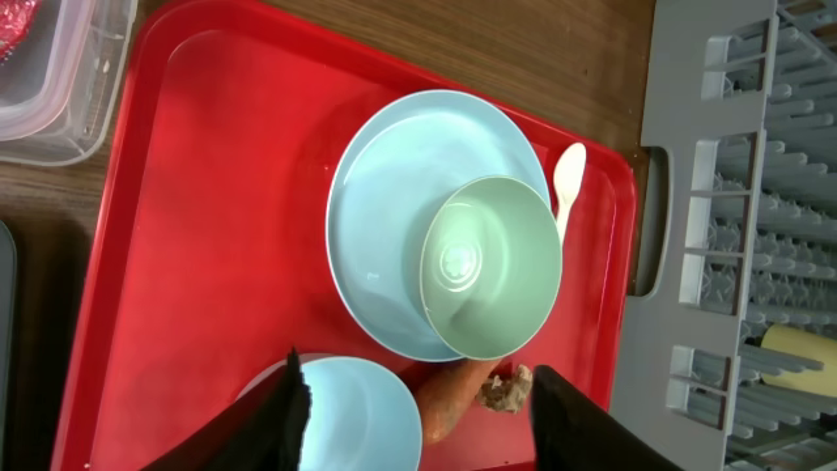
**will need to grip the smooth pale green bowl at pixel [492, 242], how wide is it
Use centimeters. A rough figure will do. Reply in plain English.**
The real-world width of the smooth pale green bowl at pixel [492, 242] is close to 10cm.

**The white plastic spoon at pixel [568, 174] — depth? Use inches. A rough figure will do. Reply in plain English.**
The white plastic spoon at pixel [568, 174] appears at a camera distance of 14in.

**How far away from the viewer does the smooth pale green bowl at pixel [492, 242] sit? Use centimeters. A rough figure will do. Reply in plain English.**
Measured from the camera, the smooth pale green bowl at pixel [492, 242] is 33cm away.

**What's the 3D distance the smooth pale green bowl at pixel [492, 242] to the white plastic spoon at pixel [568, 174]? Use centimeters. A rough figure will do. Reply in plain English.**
The 3D distance between the smooth pale green bowl at pixel [492, 242] and the white plastic spoon at pixel [568, 174] comes to 9cm.

